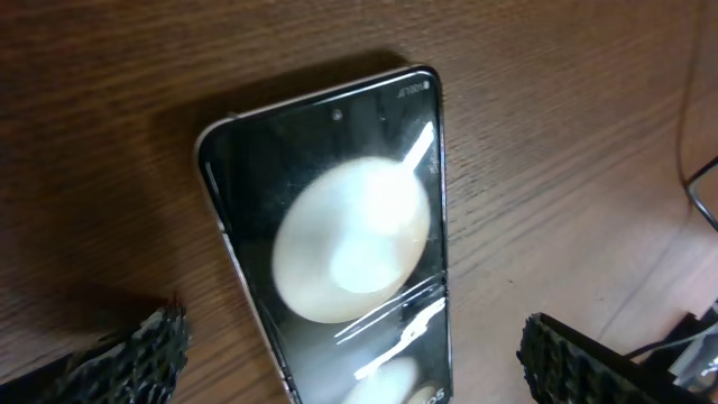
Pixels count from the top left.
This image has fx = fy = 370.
How far left or right should I steer the arm to line up with the phone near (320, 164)?
Answer: Left 9 millimetres
What is the remaining forward travel for the fingers to reach the phone?
Answer: 17 millimetres
